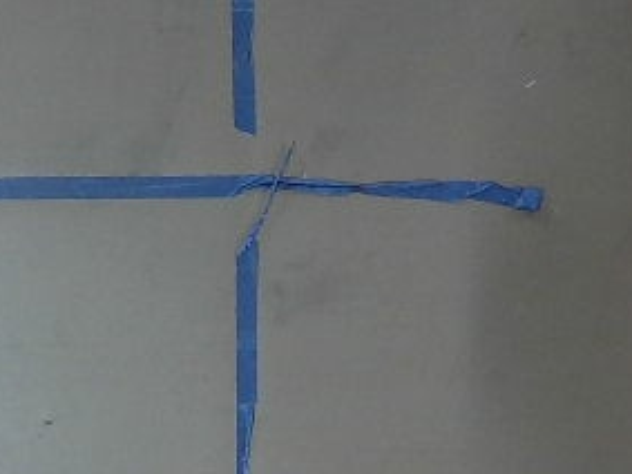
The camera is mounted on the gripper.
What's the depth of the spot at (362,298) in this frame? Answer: roughly 18.8 inches
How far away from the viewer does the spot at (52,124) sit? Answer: roughly 18.0 inches
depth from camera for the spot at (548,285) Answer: roughly 19.0 inches
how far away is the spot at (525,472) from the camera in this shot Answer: roughly 19.3 inches
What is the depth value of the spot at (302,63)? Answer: roughly 18.3 inches
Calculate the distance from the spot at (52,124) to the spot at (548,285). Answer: roughly 9.3 inches
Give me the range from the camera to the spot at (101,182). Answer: roughly 18.2 inches
